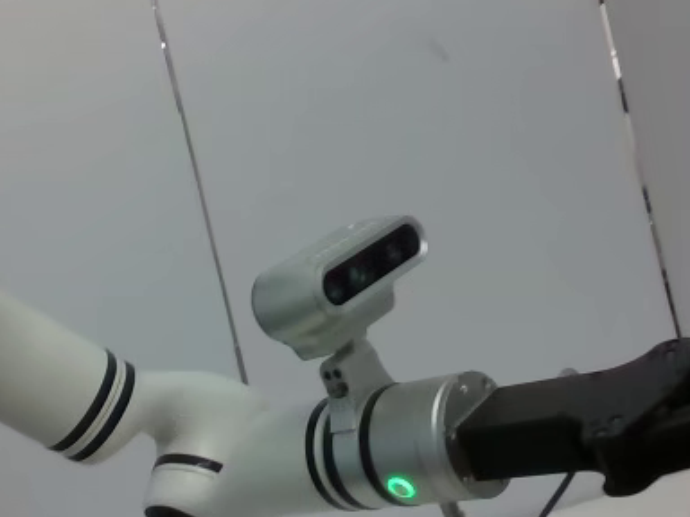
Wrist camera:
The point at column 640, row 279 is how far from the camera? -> 100 cm
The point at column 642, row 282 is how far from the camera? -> 100 cm
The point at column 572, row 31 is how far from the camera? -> 98 cm
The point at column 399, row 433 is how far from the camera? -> 54 cm
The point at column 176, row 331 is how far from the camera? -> 91 cm
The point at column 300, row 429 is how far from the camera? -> 59 cm
